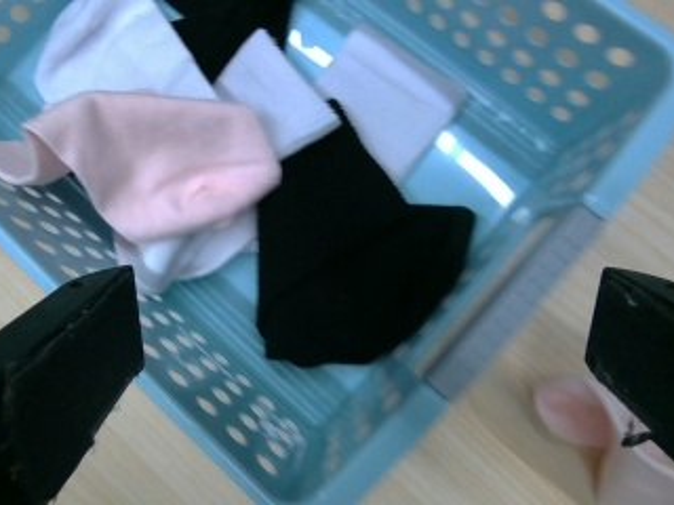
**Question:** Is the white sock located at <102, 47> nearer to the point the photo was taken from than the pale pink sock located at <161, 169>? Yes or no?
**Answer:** No.

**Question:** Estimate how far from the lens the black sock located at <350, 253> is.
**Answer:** Approximately 21.7 cm.

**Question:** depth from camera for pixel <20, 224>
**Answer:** It's roughly 17.8 cm from the lens.

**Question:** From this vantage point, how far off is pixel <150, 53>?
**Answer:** It's 24.4 cm away.

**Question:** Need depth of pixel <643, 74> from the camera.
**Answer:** About 17.0 cm.

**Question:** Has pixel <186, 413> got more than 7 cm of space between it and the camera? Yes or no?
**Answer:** Yes.

